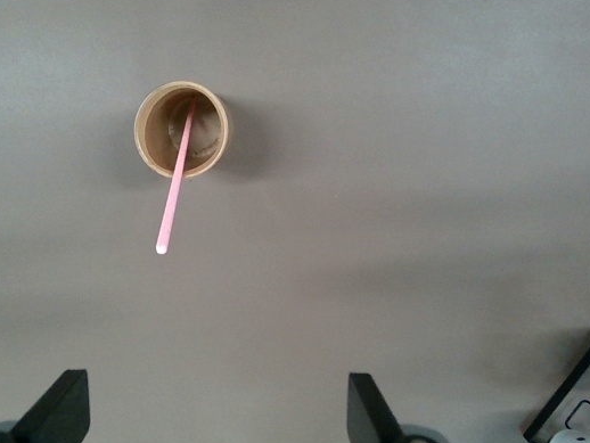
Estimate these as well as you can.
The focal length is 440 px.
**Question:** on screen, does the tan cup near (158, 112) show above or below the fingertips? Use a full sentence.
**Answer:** In the photo, the tan cup near (158, 112) is above the fingertips.

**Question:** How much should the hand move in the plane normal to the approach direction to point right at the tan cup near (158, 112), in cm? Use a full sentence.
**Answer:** The in-plane displacement from the gripper axis to the tan cup near (158, 112) amounts to 7.4 centimetres left and 13.3 centimetres up.

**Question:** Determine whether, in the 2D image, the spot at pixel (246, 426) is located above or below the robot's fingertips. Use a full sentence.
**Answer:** In the 2D image, the spot at pixel (246, 426) is below the robot's fingertips.

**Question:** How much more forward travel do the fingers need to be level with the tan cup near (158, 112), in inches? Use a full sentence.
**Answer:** Ignoring sideways offset, the tan cup near (158, 112) is ahead of the fingertips along the gripper's axis by 10.7 inches.

